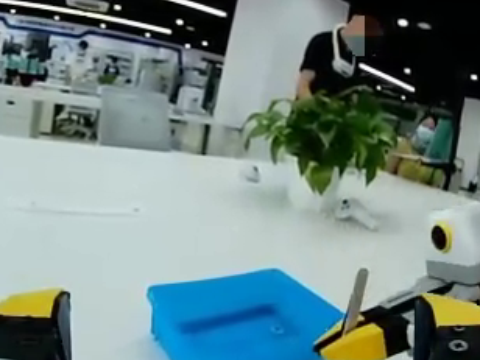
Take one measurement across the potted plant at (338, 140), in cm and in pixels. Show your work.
True size ≈ 32.3 cm
Edge pixels: (270, 152), (393, 132)
Size in pixels = sqrt((393 - 270)^2 + (152 - 132)^2) = 125 px
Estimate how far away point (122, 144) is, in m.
1.67
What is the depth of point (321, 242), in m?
0.62
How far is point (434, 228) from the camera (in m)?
0.24
